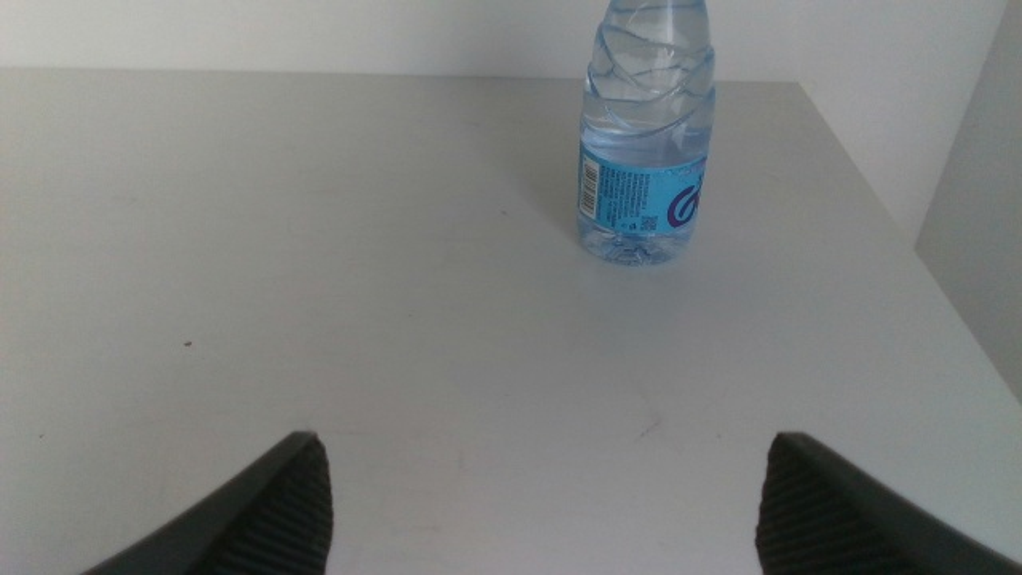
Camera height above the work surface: 9.1 in
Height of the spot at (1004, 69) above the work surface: 1.2 in
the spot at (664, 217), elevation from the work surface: 1.5 in
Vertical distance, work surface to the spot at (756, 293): 0.0 in
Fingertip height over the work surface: 5.3 in
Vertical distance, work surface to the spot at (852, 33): 1.8 in
